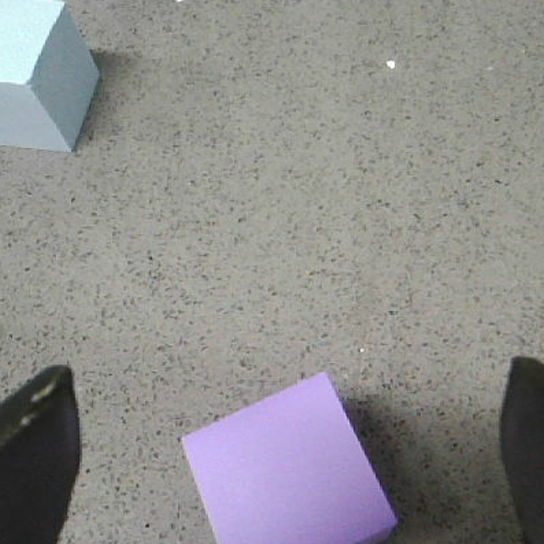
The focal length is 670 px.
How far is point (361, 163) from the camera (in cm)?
38.2
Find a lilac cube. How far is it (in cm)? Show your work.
Pixel: (288, 477)
Opposite edges: (209, 524), (363, 451)
Span in the image = sqrt((363 - 209)^2 + (524 - 451)^2) = 170 px
Actual span: about 6.0 cm
Depth = focal length * actual span / span in the image = 670 * 6.0 / 170 = 23.6 cm
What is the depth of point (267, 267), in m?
0.354
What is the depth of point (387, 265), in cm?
35.1
